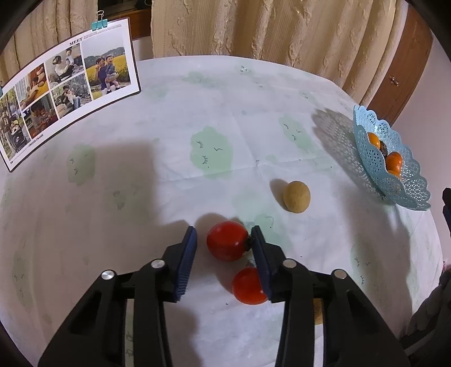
If a tool sweeps the red tomato at (227, 237) leftward in the camera image, does the red tomato at (227, 237) get closer to the small tan fruit at (296, 192)?
no
To grab the small tan fruit at (296, 192) from the side while staying clear of the red tomato at (227, 237), approach from its left or right side, camera's view?
right
Reading the picture downward from its upper edge, which comes last, the photo booklet or the red tomato at (227, 237)?
the red tomato
Pulled directly away from the camera, would the photo booklet lead the way ahead of the red tomato at (227, 237)?
yes
